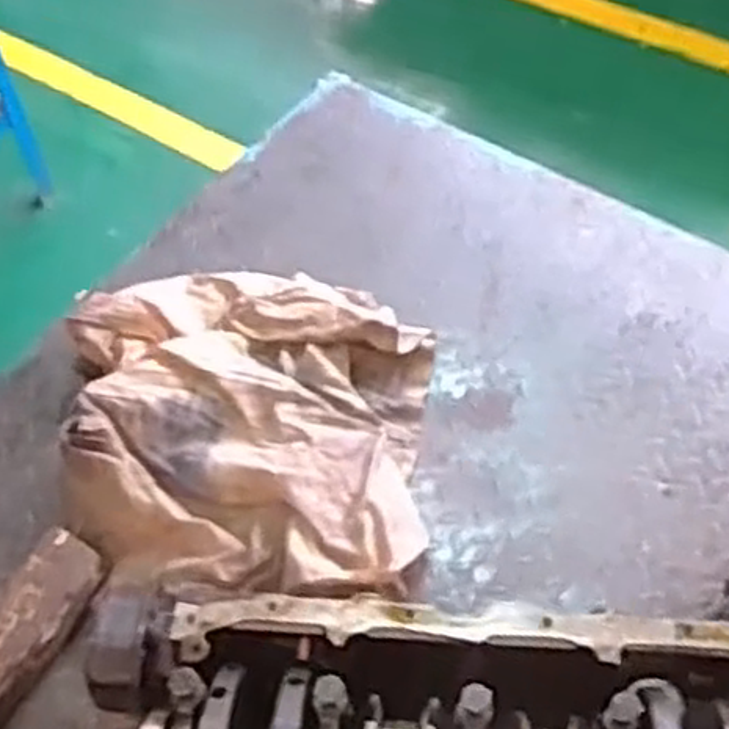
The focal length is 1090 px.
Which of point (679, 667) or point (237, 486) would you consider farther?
point (237, 486)

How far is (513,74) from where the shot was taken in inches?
97.87

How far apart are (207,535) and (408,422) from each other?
250 millimetres

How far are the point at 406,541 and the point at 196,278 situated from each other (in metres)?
0.416

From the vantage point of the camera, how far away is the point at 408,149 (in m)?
1.348

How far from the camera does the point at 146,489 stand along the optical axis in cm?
102.1

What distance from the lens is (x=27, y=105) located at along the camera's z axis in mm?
2228

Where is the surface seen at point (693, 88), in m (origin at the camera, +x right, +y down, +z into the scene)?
(0.677, -0.566, 2.243)

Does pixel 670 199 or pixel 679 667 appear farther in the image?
pixel 670 199

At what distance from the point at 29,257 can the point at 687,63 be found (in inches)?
55.95

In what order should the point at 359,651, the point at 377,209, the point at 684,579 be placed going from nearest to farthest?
the point at 359,651 < the point at 684,579 < the point at 377,209

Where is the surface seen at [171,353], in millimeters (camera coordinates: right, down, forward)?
(-198, -11, 1126)

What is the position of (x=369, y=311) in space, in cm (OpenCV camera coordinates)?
(0.5, -5.6, 115.5)

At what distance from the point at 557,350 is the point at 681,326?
13.7 centimetres

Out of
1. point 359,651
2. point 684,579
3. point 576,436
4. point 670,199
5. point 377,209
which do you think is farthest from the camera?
point 670,199

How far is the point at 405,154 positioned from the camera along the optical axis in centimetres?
134.6

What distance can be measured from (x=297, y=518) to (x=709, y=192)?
1.408 meters

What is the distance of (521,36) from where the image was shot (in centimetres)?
254.6

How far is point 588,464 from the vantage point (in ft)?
3.583

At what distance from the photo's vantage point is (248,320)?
1.184 m

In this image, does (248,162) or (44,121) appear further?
(44,121)

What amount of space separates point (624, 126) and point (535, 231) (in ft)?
3.574

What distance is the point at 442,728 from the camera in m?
0.680
